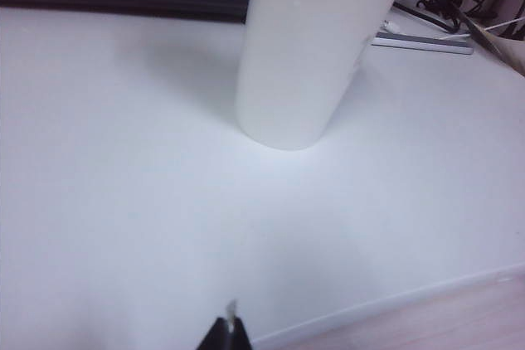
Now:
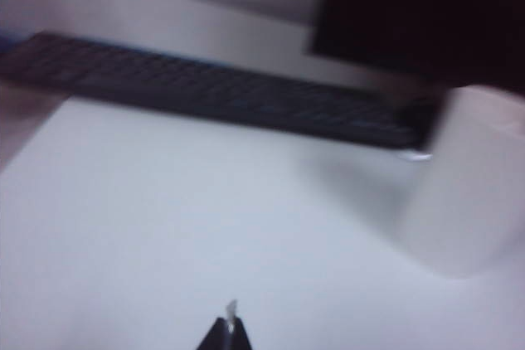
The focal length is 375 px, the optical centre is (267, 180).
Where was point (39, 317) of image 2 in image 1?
out of view
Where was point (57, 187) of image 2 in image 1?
out of view
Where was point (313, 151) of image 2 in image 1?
[140, 34]
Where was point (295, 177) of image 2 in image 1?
[114, 68]
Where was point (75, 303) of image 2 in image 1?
out of view
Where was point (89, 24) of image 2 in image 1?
out of view
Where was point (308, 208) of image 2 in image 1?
[130, 102]
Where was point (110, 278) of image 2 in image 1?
out of view
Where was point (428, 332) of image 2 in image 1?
[265, 209]
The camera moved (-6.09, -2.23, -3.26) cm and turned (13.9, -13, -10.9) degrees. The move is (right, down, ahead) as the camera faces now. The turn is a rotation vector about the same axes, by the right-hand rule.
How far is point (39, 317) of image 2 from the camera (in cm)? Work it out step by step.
Same point in image 1: out of view, so can't triangulate
Depth by eye ≈ 18.1 cm
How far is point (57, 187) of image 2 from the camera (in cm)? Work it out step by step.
Same point in image 1: out of view, so can't triangulate
Depth by eye ≈ 25.8 cm
